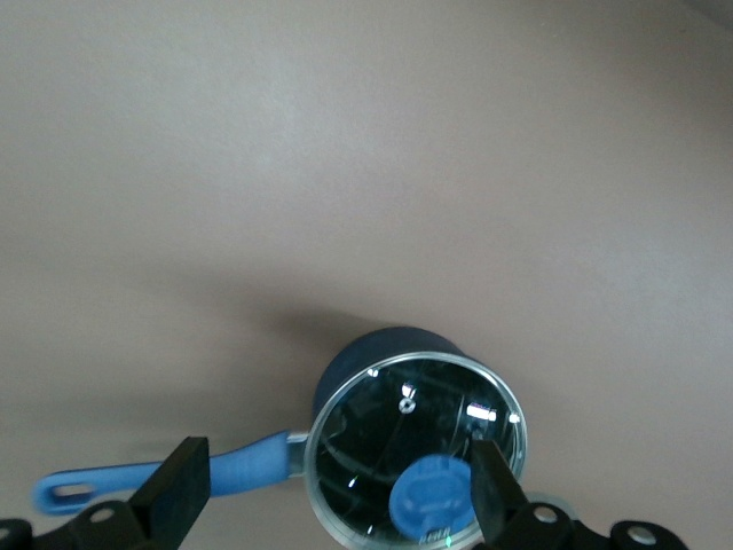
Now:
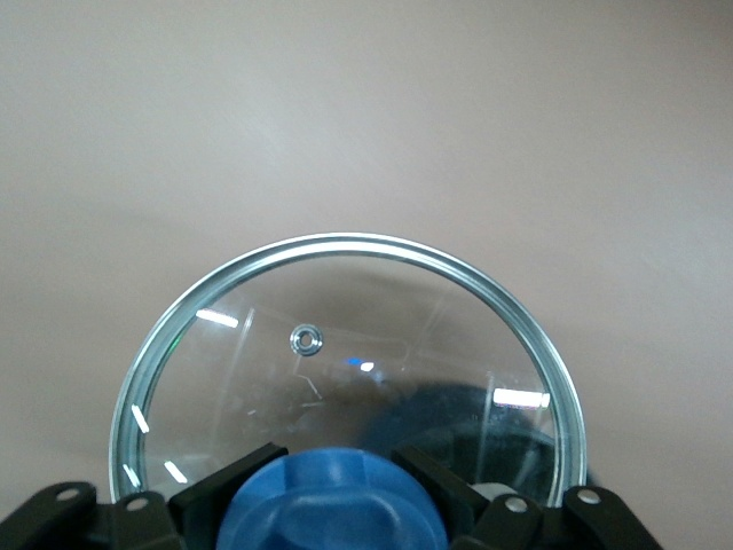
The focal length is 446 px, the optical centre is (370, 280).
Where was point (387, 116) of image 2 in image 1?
[385, 115]
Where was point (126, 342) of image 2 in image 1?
[146, 273]
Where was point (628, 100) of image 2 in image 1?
[572, 129]
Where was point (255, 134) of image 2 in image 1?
[277, 114]
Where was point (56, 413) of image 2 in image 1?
[78, 327]
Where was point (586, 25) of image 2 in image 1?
[548, 66]
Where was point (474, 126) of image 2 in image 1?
[453, 133]
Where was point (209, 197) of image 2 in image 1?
[232, 161]
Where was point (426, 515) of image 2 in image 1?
on the gripper
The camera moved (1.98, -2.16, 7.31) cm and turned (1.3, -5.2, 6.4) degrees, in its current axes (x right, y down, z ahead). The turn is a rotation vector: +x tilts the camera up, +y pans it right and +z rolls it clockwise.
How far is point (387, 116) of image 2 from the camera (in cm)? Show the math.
Same point in image 1: (385, 115)
Lens distortion: small
Without the rotation = (385, 115) rotated by (-1.3, 5.2, -6.4) degrees = (407, 123)
Disparity in x = 407 − 387 = 20 px
Pixels from centre = 407 − 370 = 37 px
Depth = (focal length × move right − pixels from centre × move ahead) ÷ disparity = (446 × 1.98 − 37 × 7.31) ÷ 20 = (883.08 − 270.47) ÷ 20 = 612.61 ÷ 20 = 30.6 cm
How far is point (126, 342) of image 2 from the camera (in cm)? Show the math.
Same point in image 1: (146, 273)
Lens distortion: small
Without the rotation = (146, 273) rotated by (-1.3, 5.2, -6.4) degrees = (196, 305)
Disparity in x = 196 − 126 = 70 px
Pixels from centre = 196 − 370 = -174 px
Depth = (focal length × move right − pixels from centre × move ahead) ÷ disparity = (446 × 1.98 − (-174) × 7.31) ÷ 70 = (883.08 − (-1271.94)) ÷ 70 = 2155.02 ÷ 70 = 30.8 cm
